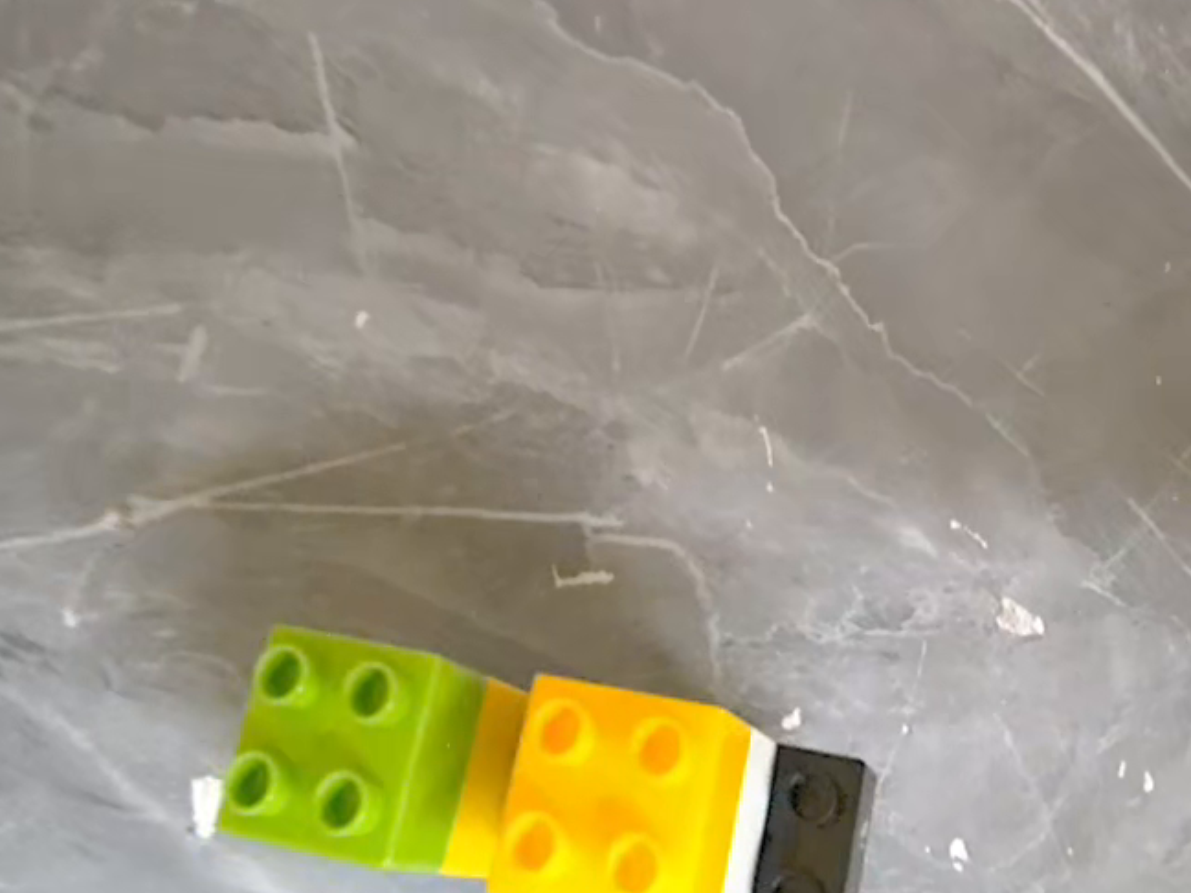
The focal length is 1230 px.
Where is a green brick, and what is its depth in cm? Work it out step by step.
Location: (353, 739)
Edges: (242, 725), (464, 775)
Span in the image = √((464 − 242)² + (775 − 725)²) = 228 px
Real span ≈ 3.5 cm
Depth = focal length × real span ÷ span in the image = 1230 × 3.5 ÷ 228 = 18.9 cm
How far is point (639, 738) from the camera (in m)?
0.180
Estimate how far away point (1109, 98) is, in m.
0.368
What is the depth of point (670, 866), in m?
0.176
